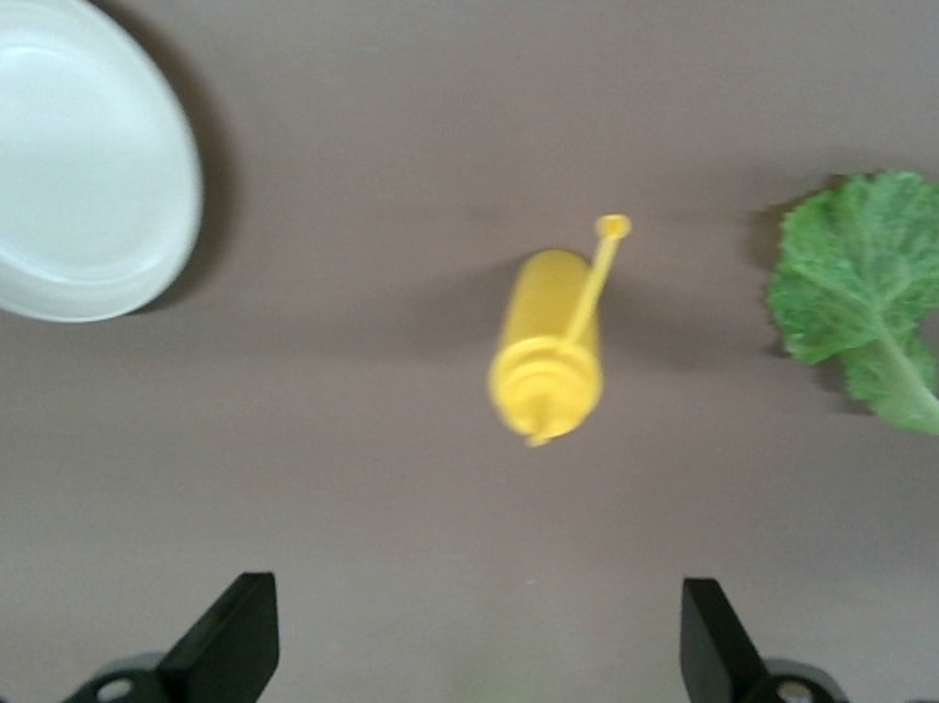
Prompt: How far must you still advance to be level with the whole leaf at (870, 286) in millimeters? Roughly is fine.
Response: 239 mm.

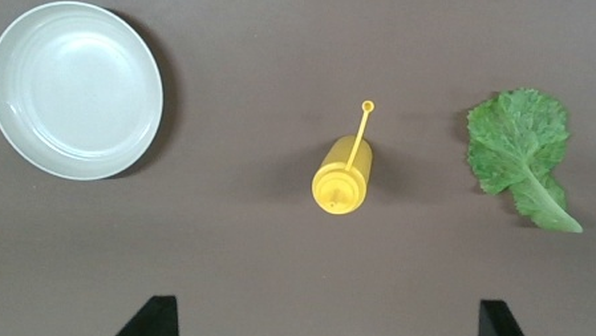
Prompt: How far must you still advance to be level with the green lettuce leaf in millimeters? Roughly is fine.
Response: 389 mm.

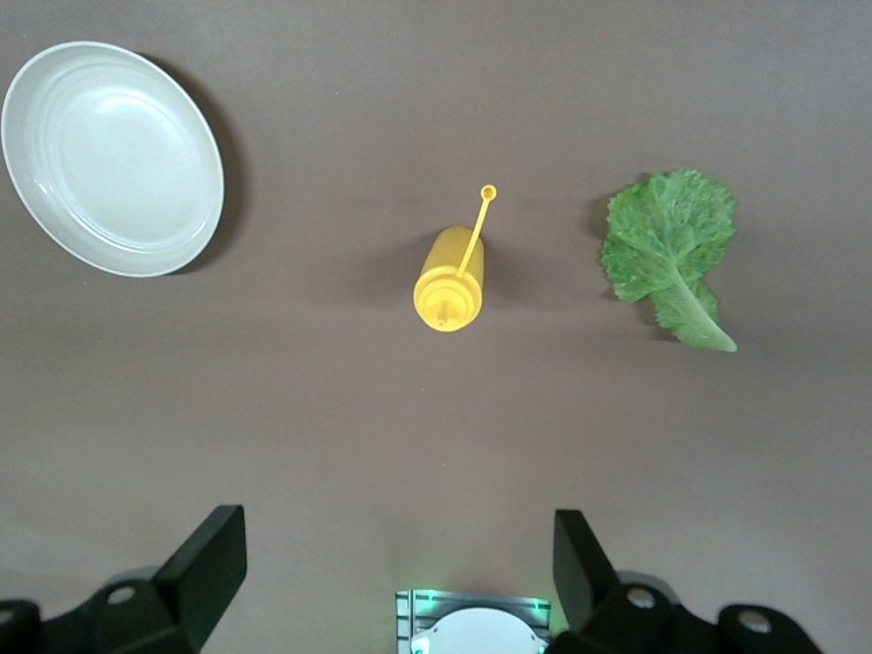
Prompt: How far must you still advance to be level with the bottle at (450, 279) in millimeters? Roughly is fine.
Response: 194 mm.

